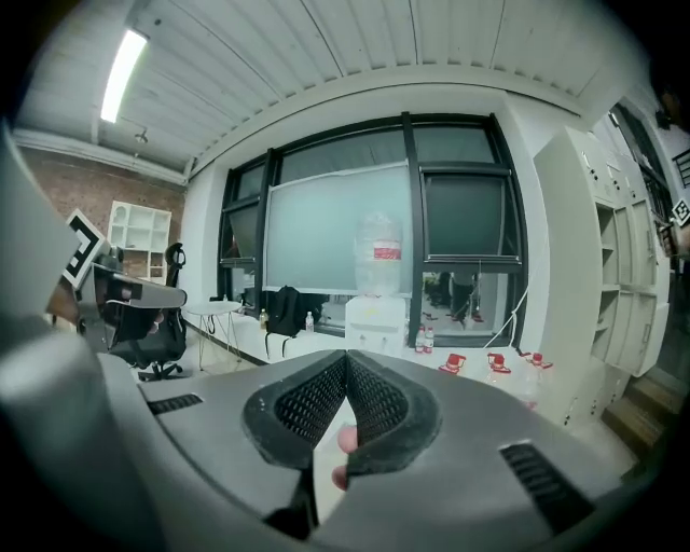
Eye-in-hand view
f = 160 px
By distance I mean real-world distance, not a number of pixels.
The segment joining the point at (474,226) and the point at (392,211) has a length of 72 centimeters.
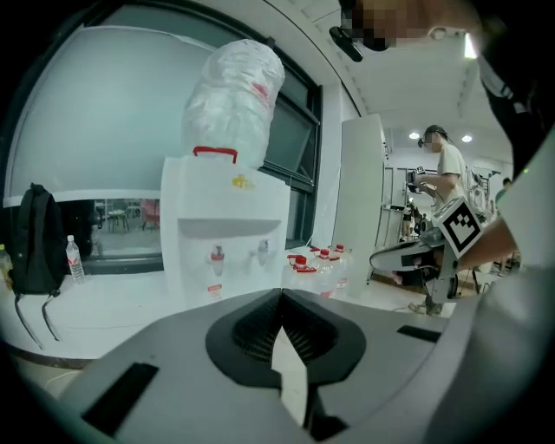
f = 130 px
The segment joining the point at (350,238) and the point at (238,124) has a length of 127 centimeters.
